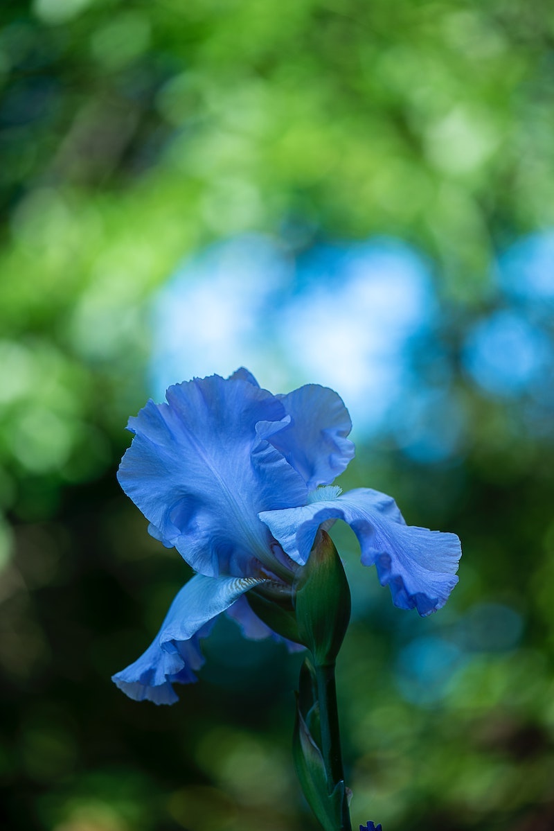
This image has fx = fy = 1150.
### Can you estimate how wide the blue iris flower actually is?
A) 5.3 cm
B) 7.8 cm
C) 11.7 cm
C

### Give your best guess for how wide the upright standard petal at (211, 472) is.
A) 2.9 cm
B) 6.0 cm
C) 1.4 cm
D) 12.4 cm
B

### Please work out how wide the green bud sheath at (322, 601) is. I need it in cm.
1.9 cm

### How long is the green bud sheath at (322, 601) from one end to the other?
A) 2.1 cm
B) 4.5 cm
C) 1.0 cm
B

